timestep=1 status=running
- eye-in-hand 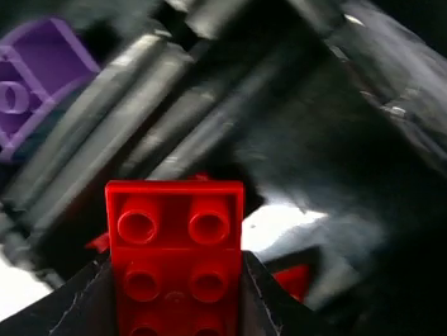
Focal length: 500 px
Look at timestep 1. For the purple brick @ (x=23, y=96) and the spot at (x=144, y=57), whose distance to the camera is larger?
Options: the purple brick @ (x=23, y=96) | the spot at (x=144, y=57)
the purple brick @ (x=23, y=96)
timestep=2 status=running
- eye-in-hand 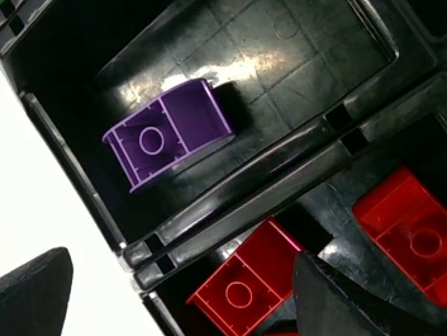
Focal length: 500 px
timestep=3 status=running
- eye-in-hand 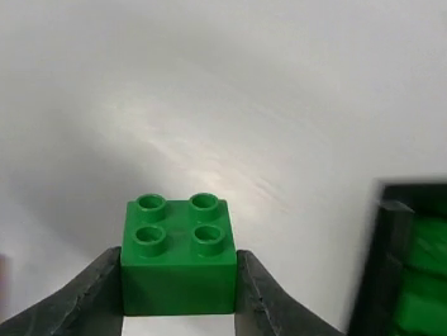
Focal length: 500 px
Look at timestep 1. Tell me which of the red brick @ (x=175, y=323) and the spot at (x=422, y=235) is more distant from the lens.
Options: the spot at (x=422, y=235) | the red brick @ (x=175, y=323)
the spot at (x=422, y=235)
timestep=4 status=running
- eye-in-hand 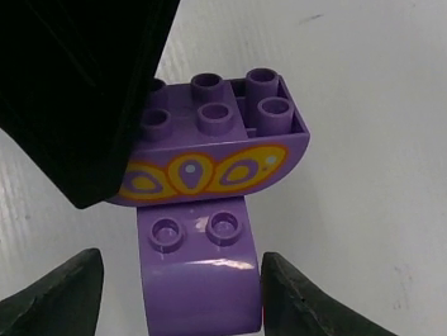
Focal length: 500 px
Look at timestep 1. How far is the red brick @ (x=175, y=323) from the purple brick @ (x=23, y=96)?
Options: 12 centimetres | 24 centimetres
12 centimetres
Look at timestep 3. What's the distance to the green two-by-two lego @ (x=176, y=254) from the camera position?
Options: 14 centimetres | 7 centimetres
14 centimetres
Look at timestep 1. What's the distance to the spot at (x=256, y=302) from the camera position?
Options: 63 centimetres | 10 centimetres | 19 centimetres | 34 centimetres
10 centimetres
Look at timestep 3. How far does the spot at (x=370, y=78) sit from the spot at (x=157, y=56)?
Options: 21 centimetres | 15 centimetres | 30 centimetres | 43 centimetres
15 centimetres
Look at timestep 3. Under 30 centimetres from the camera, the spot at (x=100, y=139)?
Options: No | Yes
No
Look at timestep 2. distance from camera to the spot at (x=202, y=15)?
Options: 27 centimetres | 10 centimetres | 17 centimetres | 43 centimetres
27 centimetres
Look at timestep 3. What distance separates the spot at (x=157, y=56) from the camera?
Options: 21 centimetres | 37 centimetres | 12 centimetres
37 centimetres
